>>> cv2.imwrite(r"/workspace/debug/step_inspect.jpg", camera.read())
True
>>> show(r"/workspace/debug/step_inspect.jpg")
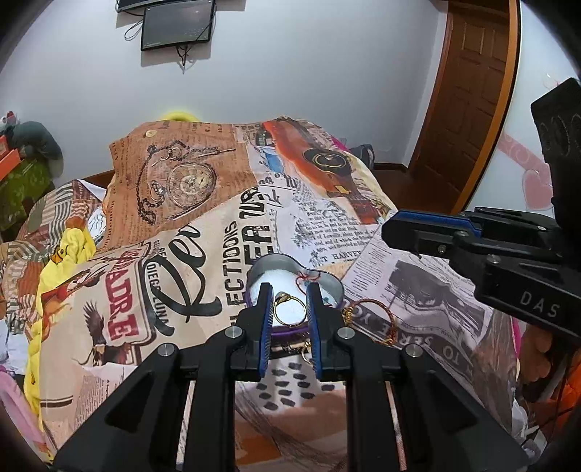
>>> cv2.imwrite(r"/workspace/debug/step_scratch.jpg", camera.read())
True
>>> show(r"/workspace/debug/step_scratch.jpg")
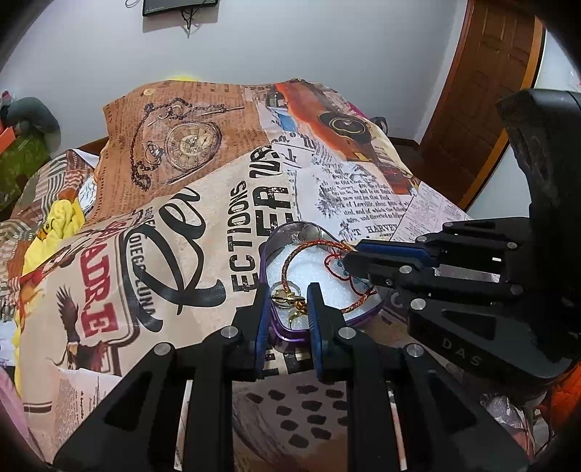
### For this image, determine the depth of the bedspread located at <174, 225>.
Roughly 21.4cm from the viewpoint.

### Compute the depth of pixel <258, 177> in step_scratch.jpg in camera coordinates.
About 26.2cm from the camera.

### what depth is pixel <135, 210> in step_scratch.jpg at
Roughly 33.6cm.

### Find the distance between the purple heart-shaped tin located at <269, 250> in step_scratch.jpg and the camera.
Its depth is about 16.9cm.

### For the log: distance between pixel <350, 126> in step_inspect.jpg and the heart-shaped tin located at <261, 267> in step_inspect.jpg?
~171.6cm

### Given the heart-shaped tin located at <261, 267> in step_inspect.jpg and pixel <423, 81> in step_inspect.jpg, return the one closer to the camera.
Looks like the heart-shaped tin located at <261, 267> in step_inspect.jpg.

